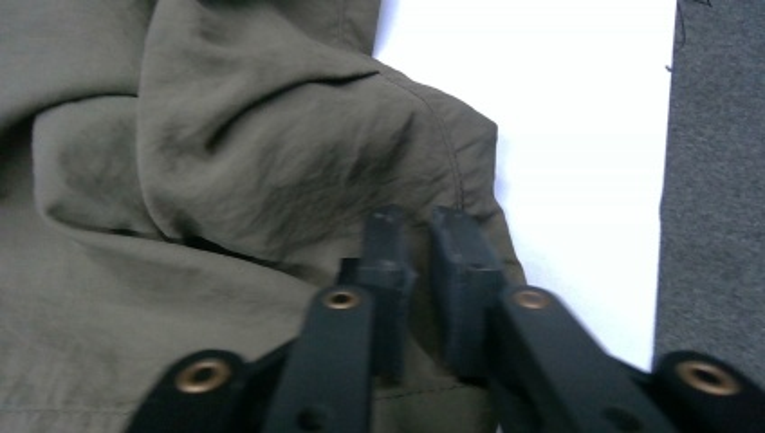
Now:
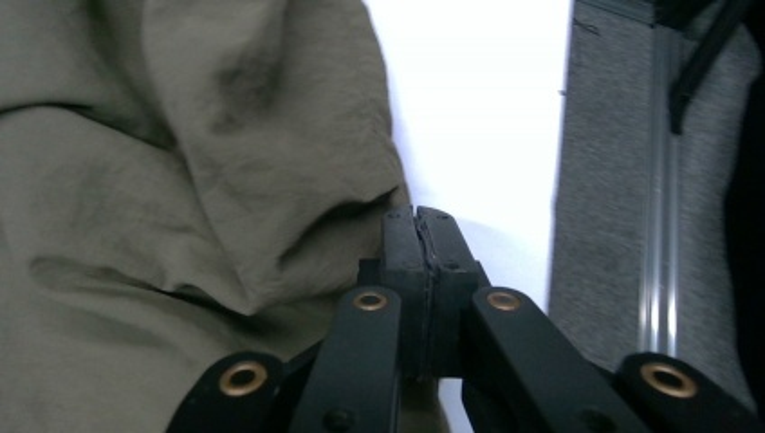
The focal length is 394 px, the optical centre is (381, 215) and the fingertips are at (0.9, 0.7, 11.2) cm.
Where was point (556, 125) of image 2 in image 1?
[663, 109]
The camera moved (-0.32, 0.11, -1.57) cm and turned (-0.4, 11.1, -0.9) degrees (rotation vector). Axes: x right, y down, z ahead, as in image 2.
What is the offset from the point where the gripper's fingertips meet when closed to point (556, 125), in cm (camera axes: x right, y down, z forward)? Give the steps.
In image 1: (663, 109)
Lens distortion: small
Corrected for the turn = (663, 109) rotated by (0.4, -11.1, 0.9) degrees = (562, 121)
Disparity in x = 562 - 556 = 6 px, too small to triangulate
Estimated depth ≈ 16.2 cm
Right of the camera = (x - centre x) · depth / focal length = (556 - 381) · 16.2 / 394 = 7.2 cm
Down from the camera = (y - centre y) · depth / focal length = (125 - 215) · 16.2 / 394 = -3.7 cm
Offset = (right, down, depth) - fingertips = (7.2, -3.7, 16.2) - (0.9, 0.7, 11.2) = (6.3, -4.4, 5.0) cm
Between the fingers? no
